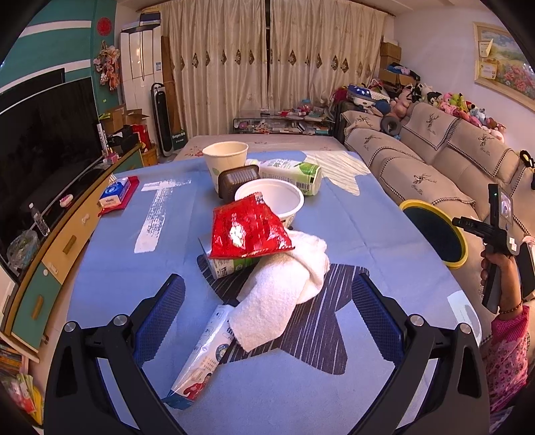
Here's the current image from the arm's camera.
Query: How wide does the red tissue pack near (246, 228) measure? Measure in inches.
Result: 2.9 inches
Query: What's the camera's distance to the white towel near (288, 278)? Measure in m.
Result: 0.188 metres
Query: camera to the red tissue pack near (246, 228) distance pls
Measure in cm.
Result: 21.7 centimetres
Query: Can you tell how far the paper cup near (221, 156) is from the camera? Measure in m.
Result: 0.313 metres
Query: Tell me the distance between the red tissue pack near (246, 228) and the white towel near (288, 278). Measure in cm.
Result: 6.9 centimetres
